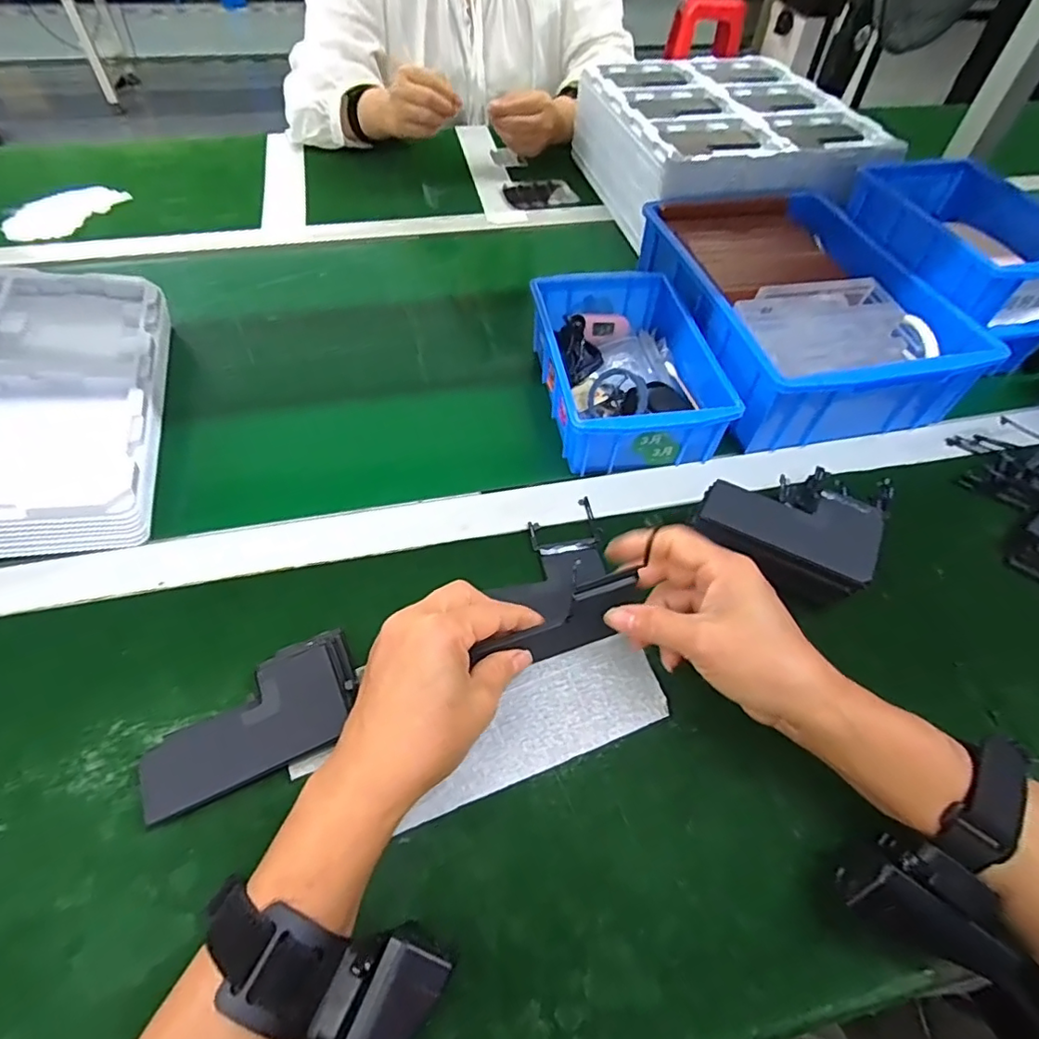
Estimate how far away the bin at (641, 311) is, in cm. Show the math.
Edges: (541, 380), (729, 380)
Real span ≈ 16.5 cm
Apparent span = 729 − 541 = 188 px
Focal length ≈ 560 px
Depth = focal length × real span ÷ apparent span = 560 × 16.5 ÷ 188 = 49.1 cm
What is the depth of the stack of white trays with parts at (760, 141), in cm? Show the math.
Edges: (607, 210), (896, 137)
Real span ≈ 39.1 cm
Apparent span = √((896 − 607)² + (210 − 137)²) = 298 px
Depth = focal length × real span ÷ apparent span = 560 × 39.1 ÷ 298 = 73.5 cm
